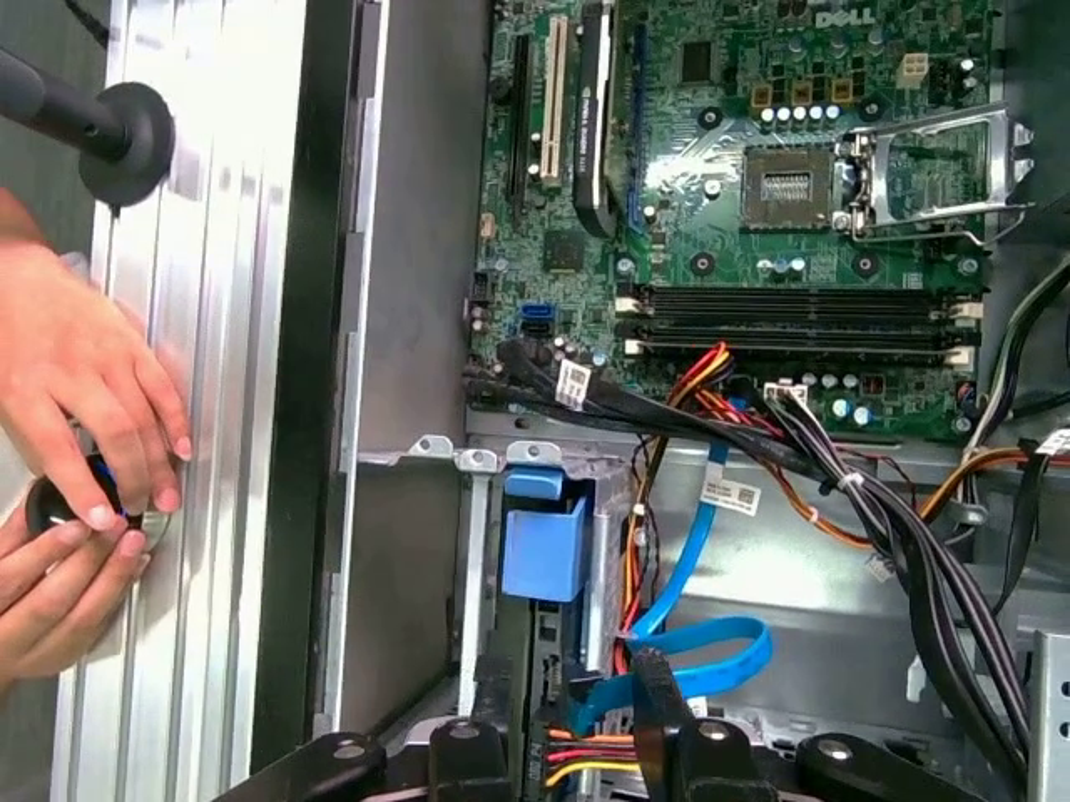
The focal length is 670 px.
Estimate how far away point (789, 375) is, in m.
0.311
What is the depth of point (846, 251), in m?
0.313
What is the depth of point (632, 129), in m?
0.323
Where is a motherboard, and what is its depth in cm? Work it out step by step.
Pixel: (753, 203)
Edges: (482, 205), (988, 222)
Apparent span = sqrt((988 - 482)**2 + (222 - 205)**2) = 506 px
Real span ~ 24.2 cm
Distance = focal length * real span / apparent span = 670 * 24.2 / 506 = 32.0 cm
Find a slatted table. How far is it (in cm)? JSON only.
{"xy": [203, 333], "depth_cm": 42.8}
